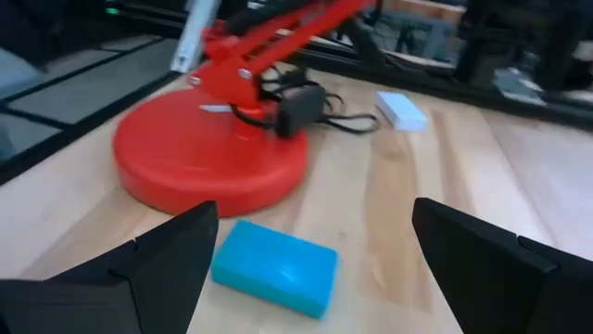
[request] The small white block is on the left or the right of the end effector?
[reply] right
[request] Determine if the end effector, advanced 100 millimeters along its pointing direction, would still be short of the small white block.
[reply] yes
